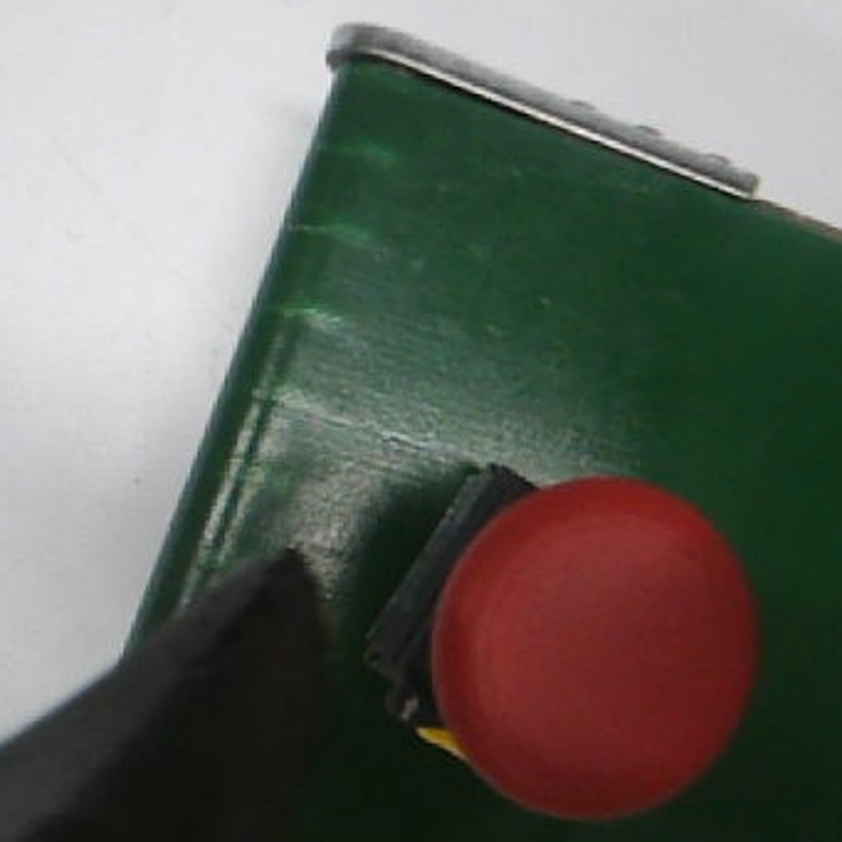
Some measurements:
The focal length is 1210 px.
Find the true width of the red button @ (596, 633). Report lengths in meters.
~0.040 m.

